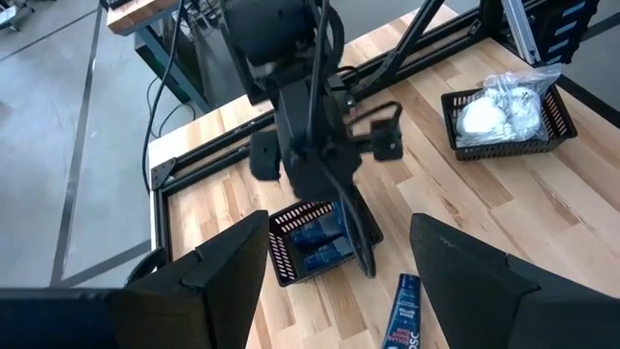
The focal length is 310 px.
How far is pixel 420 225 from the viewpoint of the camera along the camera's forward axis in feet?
0.315

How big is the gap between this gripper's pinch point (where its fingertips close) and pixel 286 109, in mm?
159

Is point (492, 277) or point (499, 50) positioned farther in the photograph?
point (499, 50)

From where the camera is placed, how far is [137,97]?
2.679 m

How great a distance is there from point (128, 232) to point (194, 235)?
1571 mm

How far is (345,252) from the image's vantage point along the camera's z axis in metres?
0.450

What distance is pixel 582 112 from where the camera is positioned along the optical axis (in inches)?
18.93

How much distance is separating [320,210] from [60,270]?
2.109m

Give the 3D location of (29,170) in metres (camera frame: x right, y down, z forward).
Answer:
(-2.349, -0.059, 2.579)

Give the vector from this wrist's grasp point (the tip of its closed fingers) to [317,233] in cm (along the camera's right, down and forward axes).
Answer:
(-0.2, 6.7, 37.4)

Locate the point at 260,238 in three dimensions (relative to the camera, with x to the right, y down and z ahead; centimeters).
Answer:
(-1.5, 1.8, 9.1)

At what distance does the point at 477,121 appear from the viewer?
45.8 cm

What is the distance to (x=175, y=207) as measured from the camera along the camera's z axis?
634 mm

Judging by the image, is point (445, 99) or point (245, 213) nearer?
point (445, 99)

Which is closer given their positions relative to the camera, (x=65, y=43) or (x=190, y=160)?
(x=190, y=160)

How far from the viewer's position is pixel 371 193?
0.519m

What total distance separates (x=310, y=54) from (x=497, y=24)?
52.1cm

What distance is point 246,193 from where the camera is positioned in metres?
0.599

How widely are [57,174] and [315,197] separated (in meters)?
2.906

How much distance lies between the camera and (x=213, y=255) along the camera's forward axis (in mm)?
73

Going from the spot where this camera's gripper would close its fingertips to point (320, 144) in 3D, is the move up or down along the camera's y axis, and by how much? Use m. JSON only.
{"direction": "up", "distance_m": 0.044}

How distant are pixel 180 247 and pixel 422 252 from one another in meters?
0.567

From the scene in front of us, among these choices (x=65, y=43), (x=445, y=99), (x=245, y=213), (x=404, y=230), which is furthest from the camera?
(x=65, y=43)

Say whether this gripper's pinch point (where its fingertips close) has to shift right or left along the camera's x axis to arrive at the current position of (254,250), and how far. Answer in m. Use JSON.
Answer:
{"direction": "left", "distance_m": 0.026}

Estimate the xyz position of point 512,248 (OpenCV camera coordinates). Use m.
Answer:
(0.267, 0.095, 0.413)

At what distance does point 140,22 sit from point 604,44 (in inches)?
88.15

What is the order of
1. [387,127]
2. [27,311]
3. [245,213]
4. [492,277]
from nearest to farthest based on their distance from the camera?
[27,311] < [492,277] < [387,127] < [245,213]
